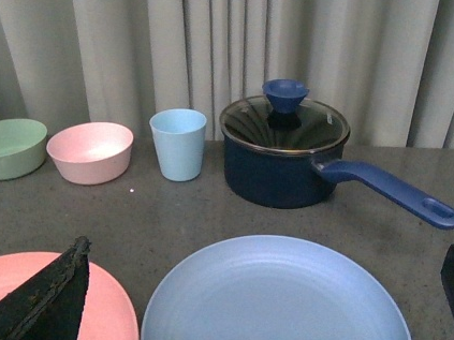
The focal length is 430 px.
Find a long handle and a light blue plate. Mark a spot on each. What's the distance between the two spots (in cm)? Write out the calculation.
Long handle: pixel (442, 216), depth ≈ 37.4 cm
Light blue plate: pixel (265, 323), depth ≈ 38.7 cm
Offset in the image plane ≈ 18.4 cm
Depth offset = 38.7 - 37.4 = 1.3 cm
Straight-line distance = √(offset in the image plane² + depth offset²) = √(18.4² + 1.3²) = 18.4 cm
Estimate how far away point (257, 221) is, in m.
0.525
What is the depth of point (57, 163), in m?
0.570
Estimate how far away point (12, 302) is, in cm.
7.7
